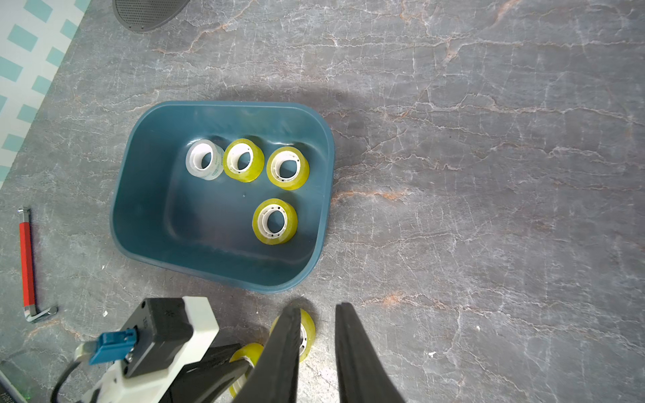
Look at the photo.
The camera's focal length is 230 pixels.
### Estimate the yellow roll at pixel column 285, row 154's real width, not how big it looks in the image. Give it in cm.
About 4.6 centimeters.

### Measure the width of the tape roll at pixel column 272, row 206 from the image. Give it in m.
About 0.052 meters.

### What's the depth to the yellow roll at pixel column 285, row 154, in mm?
About 267 millimeters.

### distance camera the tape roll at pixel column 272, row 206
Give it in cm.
About 25.9 centimeters.

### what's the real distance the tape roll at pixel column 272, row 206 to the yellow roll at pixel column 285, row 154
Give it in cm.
About 5.9 centimeters.

